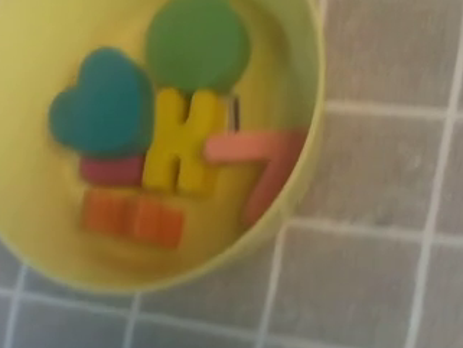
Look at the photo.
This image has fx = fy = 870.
**Question:** Answer down or up: on screen, which way is the teal heart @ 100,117 from the yellow bowl @ 68,3?
**Answer:** down

**Question:** Which way, right or left, should the teal heart be shifted to be centred horizontally in the image?
**Answer:** right

**Question:** Would the teal heart be narrow enough to fit between fingers spread 2 cm apart?
**Answer:** no

**Question:** Does the yellow bowl @ 68,3 need moving right or left to be centred horizontally in the frame?
**Answer:** right

